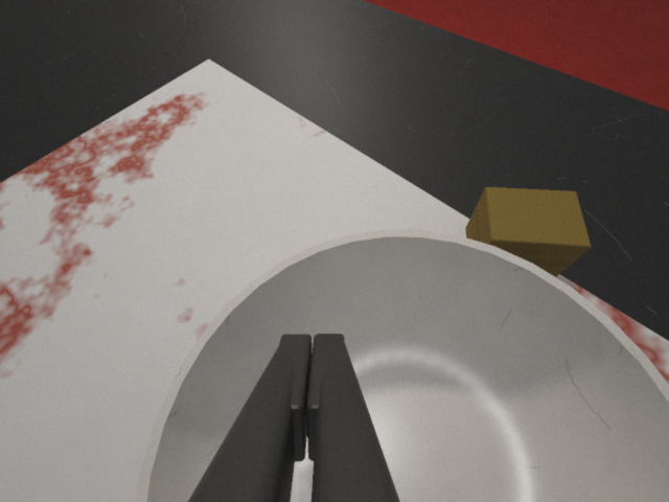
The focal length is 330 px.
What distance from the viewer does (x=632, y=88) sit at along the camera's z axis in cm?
130.9

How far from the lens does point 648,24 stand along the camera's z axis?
1502 mm

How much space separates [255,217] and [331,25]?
0.560 feet

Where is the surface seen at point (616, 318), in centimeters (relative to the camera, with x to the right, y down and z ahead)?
(10.6, 2.5, 12.6)

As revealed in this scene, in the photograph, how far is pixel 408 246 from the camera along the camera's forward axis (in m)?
0.115

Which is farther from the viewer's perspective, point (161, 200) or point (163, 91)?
point (163, 91)

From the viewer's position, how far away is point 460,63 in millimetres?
209

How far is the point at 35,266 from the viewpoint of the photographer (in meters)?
0.157

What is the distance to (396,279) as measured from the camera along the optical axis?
0.121 m

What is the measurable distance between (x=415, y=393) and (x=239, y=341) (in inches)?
2.44

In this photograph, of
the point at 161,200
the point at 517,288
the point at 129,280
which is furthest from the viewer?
the point at 161,200

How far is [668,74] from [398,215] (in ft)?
6.172

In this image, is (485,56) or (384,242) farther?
(485,56)

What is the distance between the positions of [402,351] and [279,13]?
0.265m

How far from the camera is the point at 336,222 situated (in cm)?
15.7

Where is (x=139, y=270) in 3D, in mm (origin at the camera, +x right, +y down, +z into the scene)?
(-88, 9, 152)

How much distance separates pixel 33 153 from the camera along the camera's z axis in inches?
7.78
